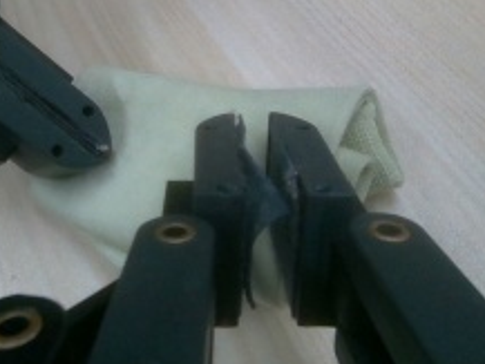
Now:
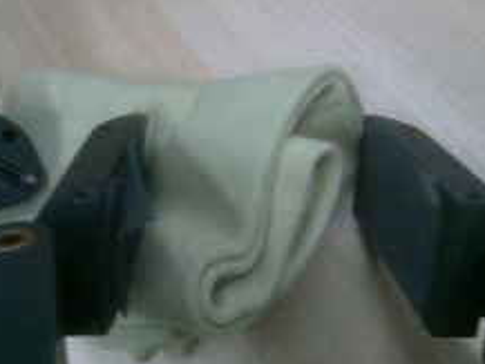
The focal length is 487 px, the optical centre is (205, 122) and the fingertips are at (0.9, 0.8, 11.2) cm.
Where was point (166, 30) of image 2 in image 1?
[210, 47]
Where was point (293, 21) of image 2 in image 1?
[321, 50]
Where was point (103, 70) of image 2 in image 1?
[153, 75]
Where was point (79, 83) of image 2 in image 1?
[142, 79]
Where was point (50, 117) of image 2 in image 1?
[117, 104]
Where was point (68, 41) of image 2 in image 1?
[122, 48]
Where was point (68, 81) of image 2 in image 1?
[132, 76]
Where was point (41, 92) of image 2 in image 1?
[108, 83]
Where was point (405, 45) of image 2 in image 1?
[414, 79]
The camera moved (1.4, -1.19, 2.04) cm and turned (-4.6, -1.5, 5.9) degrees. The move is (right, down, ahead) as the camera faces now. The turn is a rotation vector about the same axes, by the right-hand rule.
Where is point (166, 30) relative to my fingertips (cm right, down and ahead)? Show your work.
Match in image 1: (210, 47)
Lens distortion: small
Without the rotation = (210, 47) rotated by (4.6, 1.5, -5.9) degrees = (213, 6)
Shift in x = 213 − 166 = 47 px
Pixels from centre = 213 − 205 = 8 px
Depth = (focal length × move right − pixels from centre × move ahead) / shift = (487 × 1.4 − 8 × 2.04) / 47 = (681.8 − 16.32) / 47 = 665.48 / 47 = 14.2 cm
Right of the camera = (x − centre x) × depth / focal length = (166 − 205) × 14.2 / 487 = -1.1 cm
Down from the camera = (y − centre y) × depth / focal length = (30 − 122) × 14.2 / 487 = -2.7 cm
Offset = (right, down, depth) − fingertips = (-1.1, -2.7, 14.2) − (0.9, 0.8, 11.2) = (-2.0, -3.5, 3.0) cm
If I closed now, would that point be between the fingertips? no
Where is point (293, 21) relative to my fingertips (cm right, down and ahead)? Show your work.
Match in image 1: (321, 50)
Lens distortion: small
Without the rotation = (321, 50) rotated by (4.6, 1.5, -5.9) degrees = (326, -4)
Shift in x = 326 − 293 = 33 px
Pixels from centre = 326 − 205 = 121 px
Depth = (focal length × move right − pixels from centre × move ahead) / shift = (487 × 1.4 − 121 × 2.04) / 33 = (681.8 − 246.84) / 33 = 434.96 / 33 = 13.2 cm
Right of the camera = (x − centre x) × depth / focal length = (293 − 205) × 13.2 / 487 = 2.4 cm
Down from the camera = (y − centre y) × depth / focal length = (21 − 122) × 13.2 / 487 = -2.7 cm
Offset = (right, down, depth) − fingertips = (2.4, -2.7, 13.2) − (0.9, 0.8, 11.2) = (1.5, -3.5, 2.0) cm
If I closed now, would that point be between the fingertips? no
